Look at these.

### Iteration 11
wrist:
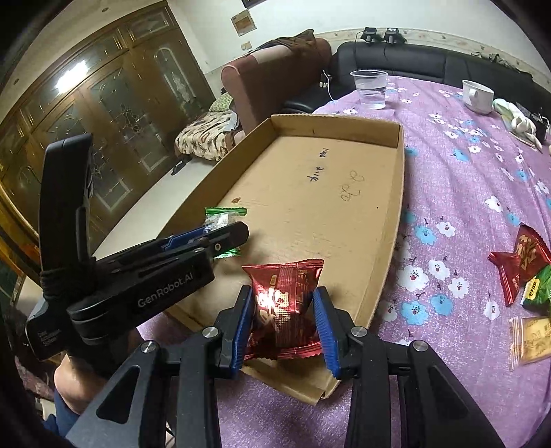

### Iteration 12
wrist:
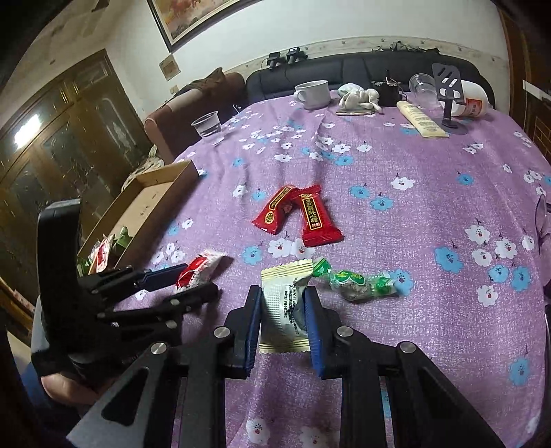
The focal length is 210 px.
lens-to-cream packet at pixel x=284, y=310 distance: 110 mm
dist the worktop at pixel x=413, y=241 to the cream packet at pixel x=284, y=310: 128 mm
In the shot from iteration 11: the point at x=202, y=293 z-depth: 184 mm
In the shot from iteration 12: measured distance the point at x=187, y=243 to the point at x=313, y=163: 193 mm
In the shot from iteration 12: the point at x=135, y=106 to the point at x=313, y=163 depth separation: 2006 mm
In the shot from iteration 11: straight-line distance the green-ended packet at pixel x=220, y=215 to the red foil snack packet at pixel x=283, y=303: 110 mm
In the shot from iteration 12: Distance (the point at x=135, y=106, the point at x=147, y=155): 901 mm
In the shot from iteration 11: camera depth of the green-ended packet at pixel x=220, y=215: 185 mm
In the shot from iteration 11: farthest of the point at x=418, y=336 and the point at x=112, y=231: the point at x=112, y=231
